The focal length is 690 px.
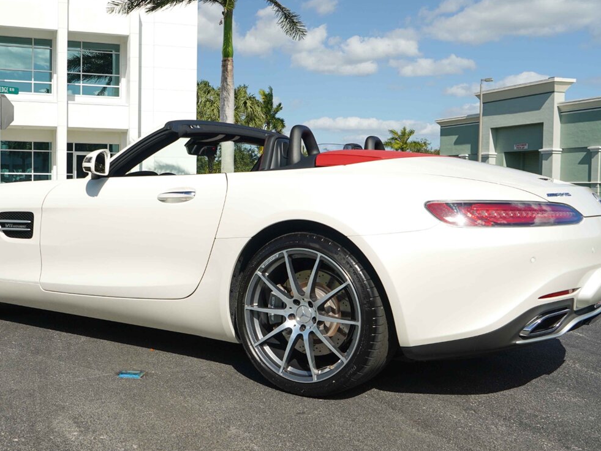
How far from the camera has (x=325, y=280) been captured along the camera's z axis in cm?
332

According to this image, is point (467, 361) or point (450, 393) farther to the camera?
point (467, 361)

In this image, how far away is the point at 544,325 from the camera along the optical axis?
306 centimetres

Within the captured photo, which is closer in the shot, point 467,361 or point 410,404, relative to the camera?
point 410,404

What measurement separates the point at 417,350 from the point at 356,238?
1.79 feet

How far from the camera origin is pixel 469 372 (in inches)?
148

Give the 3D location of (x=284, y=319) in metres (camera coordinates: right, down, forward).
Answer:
(-0.08, 0.46, 3.40)

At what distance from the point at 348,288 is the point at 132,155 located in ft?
6.01

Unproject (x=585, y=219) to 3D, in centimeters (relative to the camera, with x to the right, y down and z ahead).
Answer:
(131, -3, 326)

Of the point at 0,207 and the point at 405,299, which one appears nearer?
the point at 405,299

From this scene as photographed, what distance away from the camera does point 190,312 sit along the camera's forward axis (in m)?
3.65

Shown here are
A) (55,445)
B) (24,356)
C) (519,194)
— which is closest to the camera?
(55,445)

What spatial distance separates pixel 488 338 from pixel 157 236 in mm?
1807

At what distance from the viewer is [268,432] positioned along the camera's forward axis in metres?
2.81

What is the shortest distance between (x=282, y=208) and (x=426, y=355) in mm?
938

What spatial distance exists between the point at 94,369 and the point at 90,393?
422 millimetres

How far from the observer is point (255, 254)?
134 inches

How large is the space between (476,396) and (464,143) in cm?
5261

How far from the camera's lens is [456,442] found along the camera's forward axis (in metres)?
2.76

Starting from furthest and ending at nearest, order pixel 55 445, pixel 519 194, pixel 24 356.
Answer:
pixel 24 356, pixel 519 194, pixel 55 445

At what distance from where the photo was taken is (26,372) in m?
3.58

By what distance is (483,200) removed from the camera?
9.93 feet

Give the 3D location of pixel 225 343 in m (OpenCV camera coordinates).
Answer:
(-0.47, 0.75, 4.38)
